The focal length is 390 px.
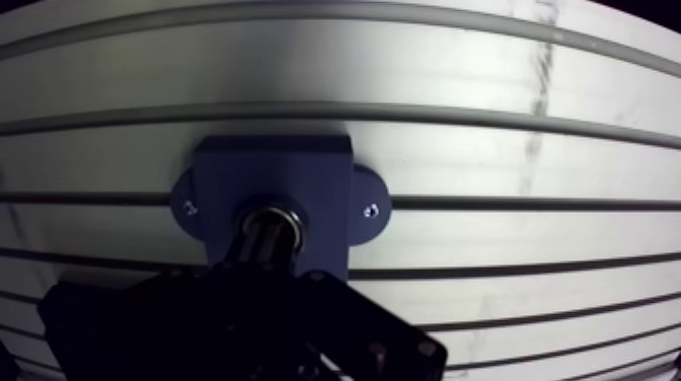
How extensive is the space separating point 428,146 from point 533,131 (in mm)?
63

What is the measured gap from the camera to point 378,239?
0.727 feet

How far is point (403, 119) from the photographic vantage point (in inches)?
7.58

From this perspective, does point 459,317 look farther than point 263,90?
Yes

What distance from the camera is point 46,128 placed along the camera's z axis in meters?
0.187

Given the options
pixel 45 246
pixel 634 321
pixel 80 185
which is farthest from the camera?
pixel 634 321

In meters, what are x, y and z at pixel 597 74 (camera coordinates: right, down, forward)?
(0.148, -0.072, 0.175)

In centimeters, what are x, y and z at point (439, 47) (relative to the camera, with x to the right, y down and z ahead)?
(4.9, -7.4, 17.2)

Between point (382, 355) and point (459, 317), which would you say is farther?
point (459, 317)

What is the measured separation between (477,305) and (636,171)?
147 mm

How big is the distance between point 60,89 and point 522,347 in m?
0.373

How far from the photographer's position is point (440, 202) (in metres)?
0.216

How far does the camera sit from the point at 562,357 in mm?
289

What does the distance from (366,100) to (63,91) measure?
0.558 feet

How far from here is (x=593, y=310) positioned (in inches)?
10.40

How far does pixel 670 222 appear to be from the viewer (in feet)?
0.734

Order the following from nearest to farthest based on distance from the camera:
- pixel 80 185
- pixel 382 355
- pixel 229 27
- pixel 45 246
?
pixel 382 355
pixel 229 27
pixel 80 185
pixel 45 246

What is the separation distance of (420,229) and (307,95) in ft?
0.323

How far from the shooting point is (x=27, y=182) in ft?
0.652

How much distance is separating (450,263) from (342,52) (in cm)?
14.1

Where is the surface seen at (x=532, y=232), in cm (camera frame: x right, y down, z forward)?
(12.4, 2.0, 22.3)

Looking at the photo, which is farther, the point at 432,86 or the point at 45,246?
the point at 45,246

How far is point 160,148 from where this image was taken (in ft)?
0.634
